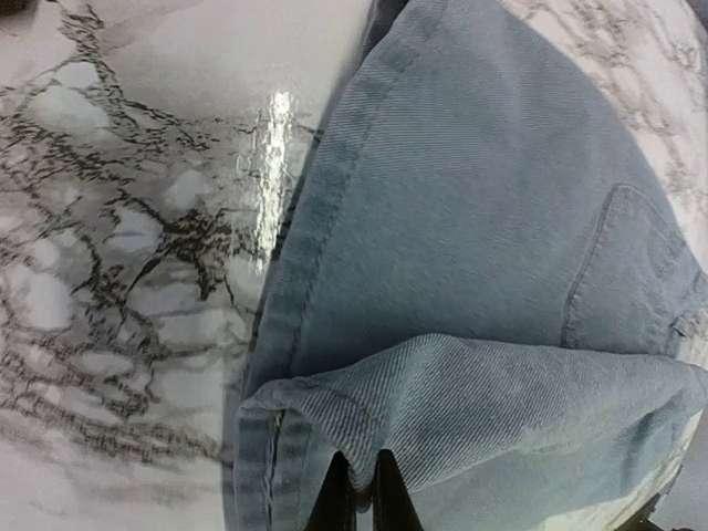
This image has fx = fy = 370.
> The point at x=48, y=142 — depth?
Somewhere near 9.2 cm.
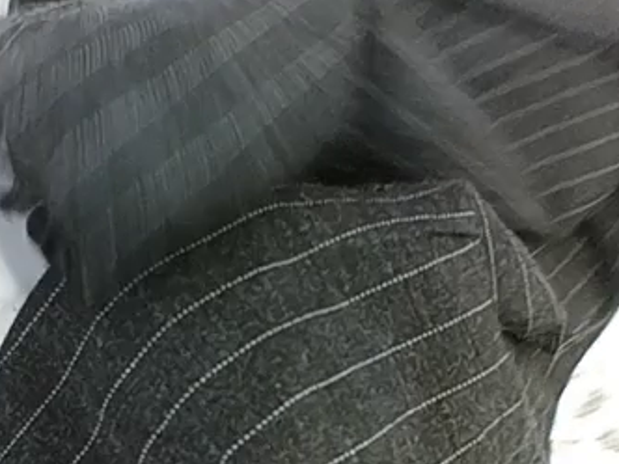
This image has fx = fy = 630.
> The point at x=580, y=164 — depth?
Somewhere near 22.6 cm.
